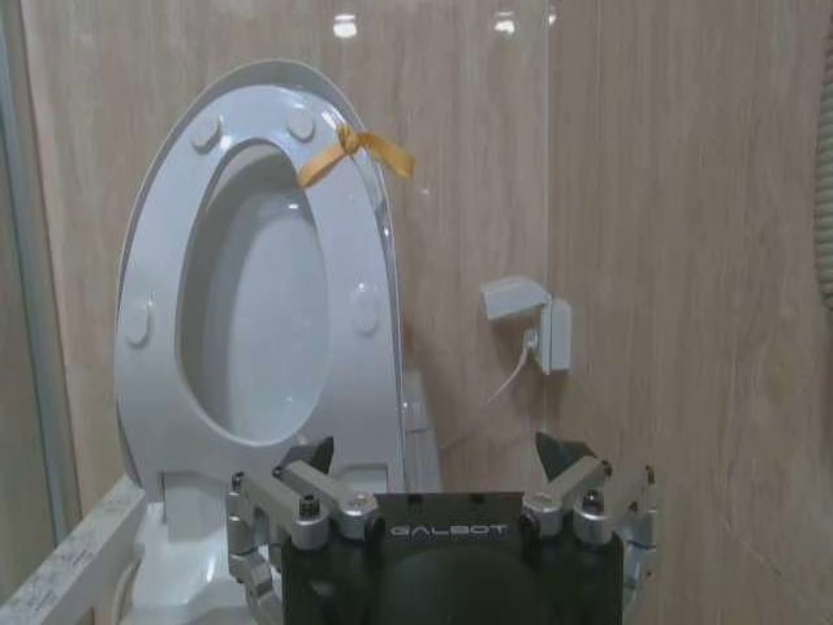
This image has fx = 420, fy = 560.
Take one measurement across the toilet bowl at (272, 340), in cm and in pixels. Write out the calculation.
Physical size ≈ 36.4 cm
Opposite edges: (115, 347), (398, 336)
Size in pixels = √((398 − 115)² + (347 − 336)²) = 283 px
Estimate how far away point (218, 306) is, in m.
0.601
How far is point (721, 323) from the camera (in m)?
0.381
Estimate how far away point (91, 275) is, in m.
0.906
